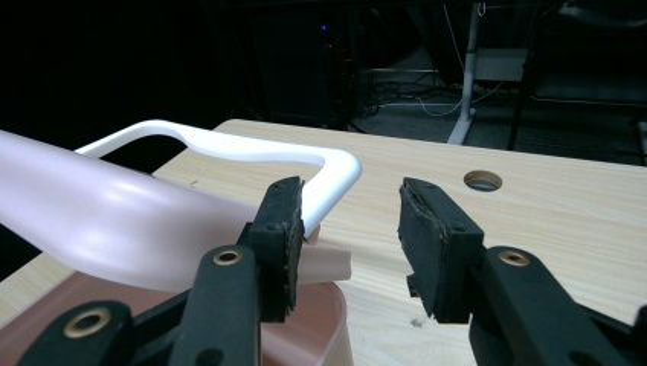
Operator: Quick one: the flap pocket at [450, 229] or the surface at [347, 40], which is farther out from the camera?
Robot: This photo doesn't show any flap pocket.
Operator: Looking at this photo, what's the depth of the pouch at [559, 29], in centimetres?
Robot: I can't spot any pouch.
